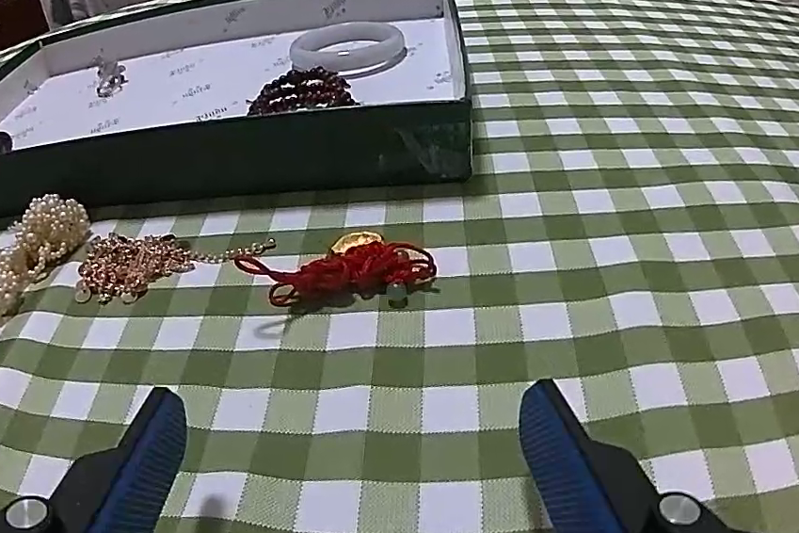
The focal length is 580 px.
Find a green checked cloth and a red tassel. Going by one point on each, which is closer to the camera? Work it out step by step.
Green checked cloth: pixel (787, 269), depth ≈ 15.9 cm
Red tassel: pixel (378, 265), depth ≈ 18.0 cm
Depths: 15.9 < 18.0
Closer to the camera: green checked cloth
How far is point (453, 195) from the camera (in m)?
0.216
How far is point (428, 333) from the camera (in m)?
0.166
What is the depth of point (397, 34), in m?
0.323
